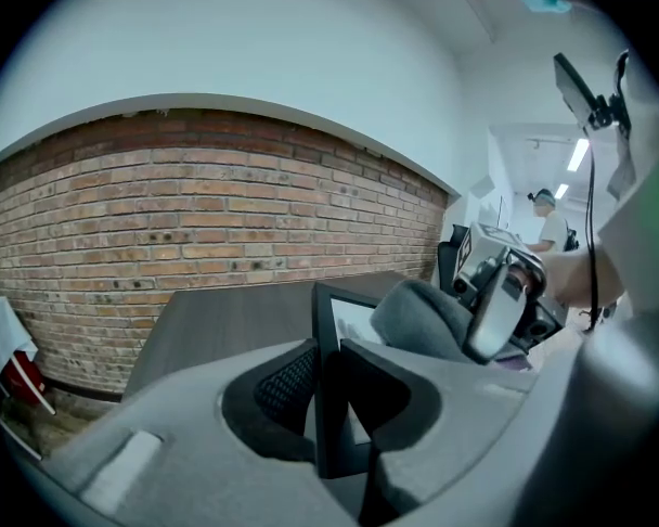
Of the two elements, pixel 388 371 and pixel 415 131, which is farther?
pixel 415 131

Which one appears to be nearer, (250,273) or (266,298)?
(266,298)

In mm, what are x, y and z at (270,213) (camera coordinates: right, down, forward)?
(-241, -205, 630)

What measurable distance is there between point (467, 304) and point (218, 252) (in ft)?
2.42

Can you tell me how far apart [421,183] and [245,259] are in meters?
1.23

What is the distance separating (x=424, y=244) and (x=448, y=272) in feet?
1.00

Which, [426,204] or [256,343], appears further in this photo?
[426,204]

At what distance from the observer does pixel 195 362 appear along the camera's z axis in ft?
0.88

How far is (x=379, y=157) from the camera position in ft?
2.65

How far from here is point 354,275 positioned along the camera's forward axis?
924 millimetres

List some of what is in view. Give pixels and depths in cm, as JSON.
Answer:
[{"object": "brick wall", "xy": [204, 202], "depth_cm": 49.7}]

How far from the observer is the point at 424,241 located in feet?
4.04

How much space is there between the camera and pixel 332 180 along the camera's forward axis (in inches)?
28.23

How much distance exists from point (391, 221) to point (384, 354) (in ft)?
3.33

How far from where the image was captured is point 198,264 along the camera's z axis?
1.778 ft

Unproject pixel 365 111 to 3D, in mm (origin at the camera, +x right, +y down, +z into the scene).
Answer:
(153, -650, 538)

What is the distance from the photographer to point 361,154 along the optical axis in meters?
0.75

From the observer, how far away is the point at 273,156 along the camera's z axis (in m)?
0.57
